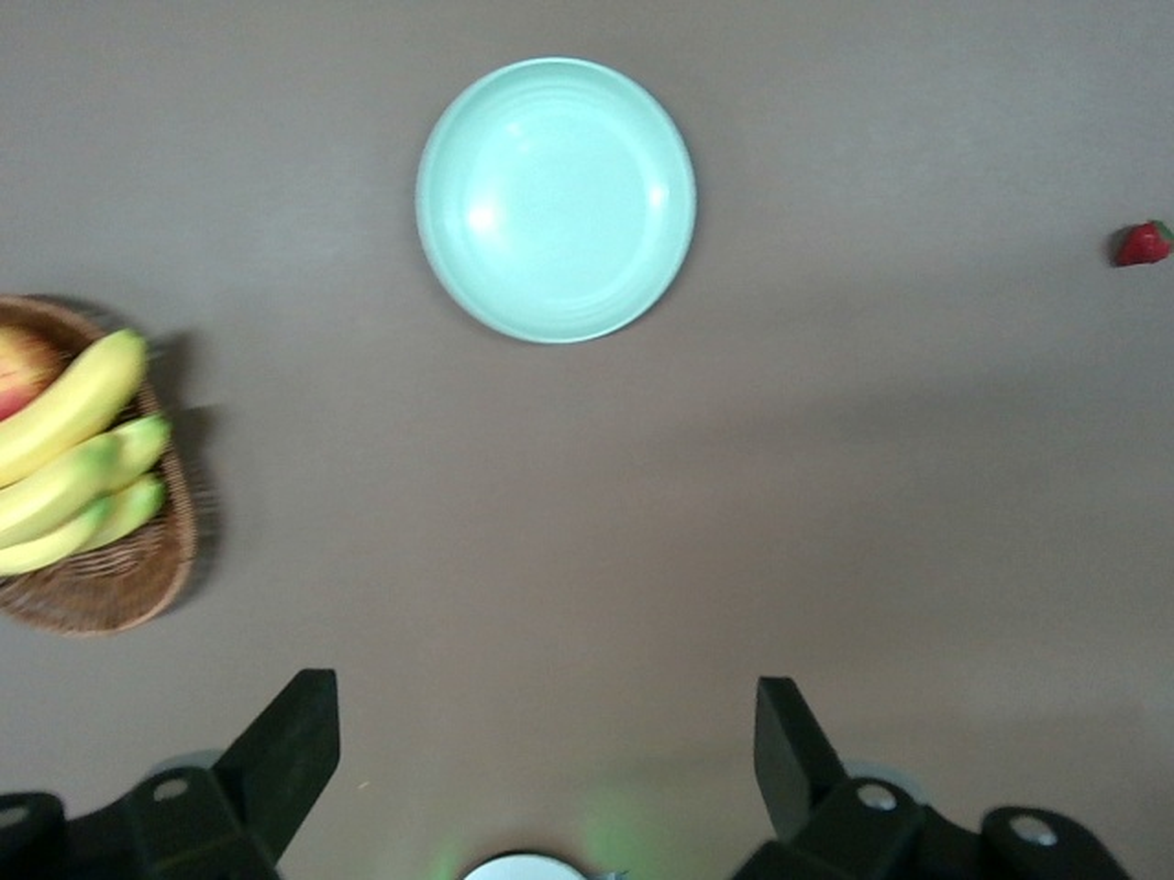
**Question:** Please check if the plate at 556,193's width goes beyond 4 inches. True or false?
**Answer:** true

